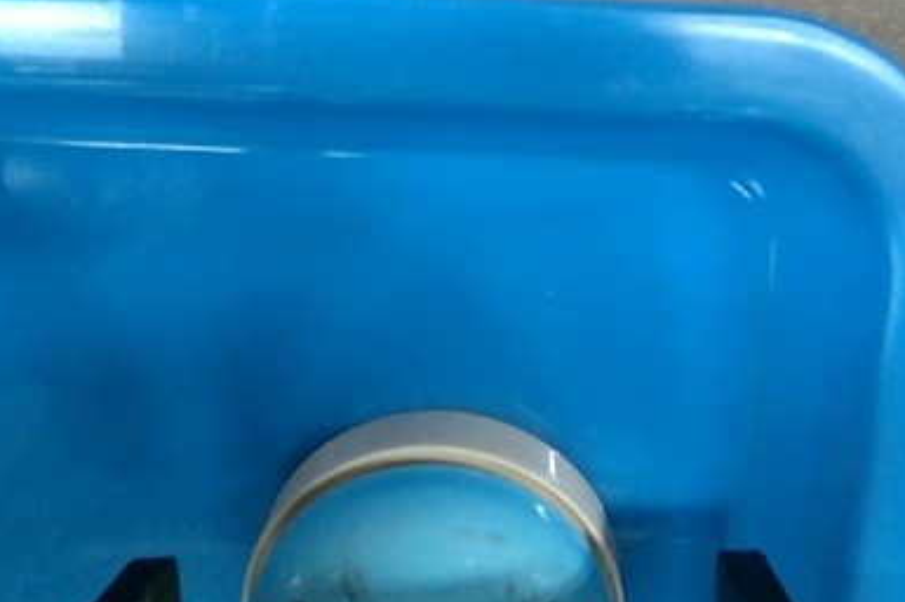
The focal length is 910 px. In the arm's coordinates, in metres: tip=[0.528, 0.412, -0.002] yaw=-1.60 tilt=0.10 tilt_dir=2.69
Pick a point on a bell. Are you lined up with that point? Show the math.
Bell: at (436, 600)
Where the gripper would land: (448, 569)
Error right in the image: about 0.003 m
Error up in the image: about 0.016 m (measured parallel to the ground, though from here the point appears below the landing spot)
Image right, in the arm's axes = (cos(yaw), sin(yaw)) = (cos(-1.60), sin(-1.60)) = (-0.029, -1.000)
Image up, in the arm's axes = (-sin(yaw), cos(yaw)) = (1.000, -0.029)
Move = error right * image right + error up * image up = 0.003 * (-0.029, -1.000) + 0.016 * (1.000, -0.029) = (0.016, -0.003) m
New position = tip + move = (0.528, 0.412) + (0.016, -0.003) = (0.544, 0.409) m
Length of the move = sqrt(0.016^2 + (-0.003)^2) = 0.016 m
Lined up (within 0.02 m)? 0.016 < 0.02, so yes
